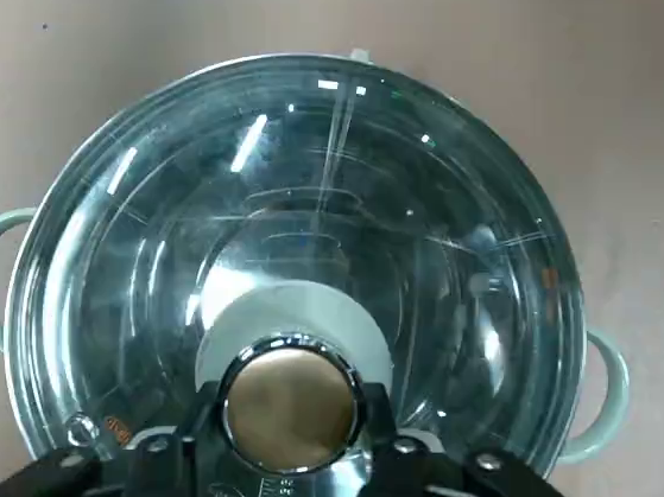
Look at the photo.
[request] Who's farther from the camera here, the lid knob at (x=291, y=395) or the spot at pixel (x=623, y=260)?
[reply] The spot at pixel (x=623, y=260)
[request] Determine the distance from the spot at pixel (x=411, y=148) to the lid knob at (x=291, y=395). Report lengths in cm. Roughly is fine.
[reply] About 11 cm
[request] Is the spot at pixel (x=650, y=228) less than 70 cm from the camera? Write 1 for yes and 0 for no.
[reply] 1
[request] I need to know: is the spot at pixel (x=42, y=435) over 9 cm from the camera? Write 1 for yes and 0 for no.
[reply] 1
[request] How far away from the viewer does the spot at pixel (x=411, y=148) sit? Report lengths in cm. Roughly is fine.
[reply] About 18 cm
[request] Estimate the distance between the camera and the spot at pixel (x=612, y=320). Report lengths in cm. Roughly is fine.
[reply] About 33 cm
[request] Which of the spot at pixel (x=244, y=322) and the spot at pixel (x=202, y=190) is the camera farther from?
[reply] The spot at pixel (x=202, y=190)
